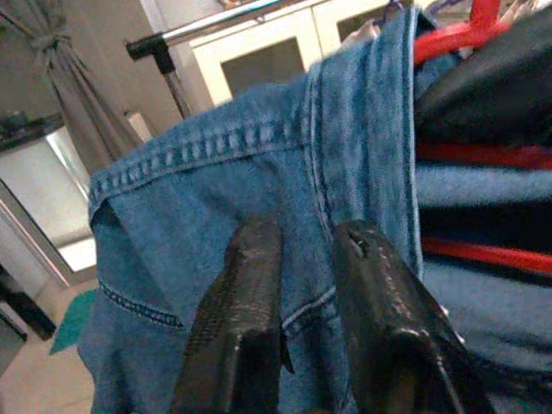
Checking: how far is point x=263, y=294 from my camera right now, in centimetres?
6
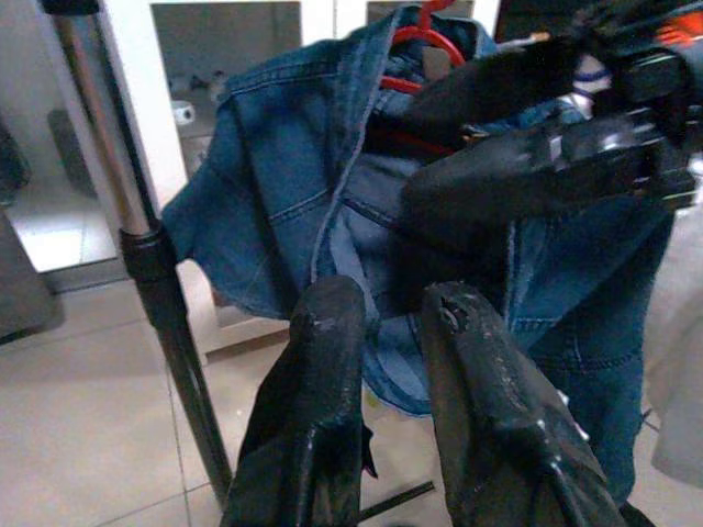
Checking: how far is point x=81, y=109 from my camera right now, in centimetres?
21
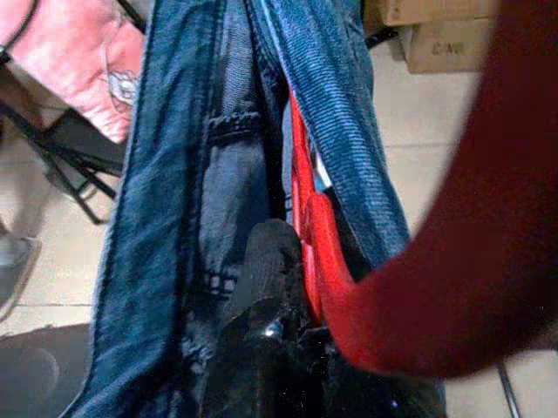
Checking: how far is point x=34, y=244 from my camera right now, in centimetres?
117
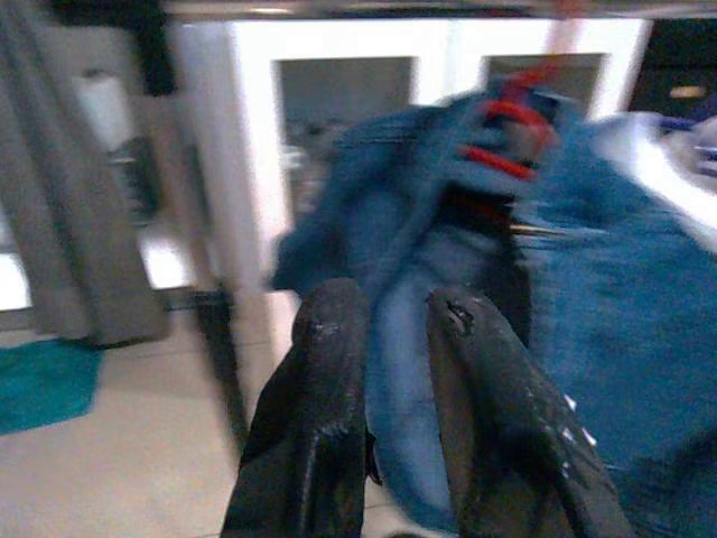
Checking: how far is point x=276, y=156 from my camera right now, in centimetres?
81
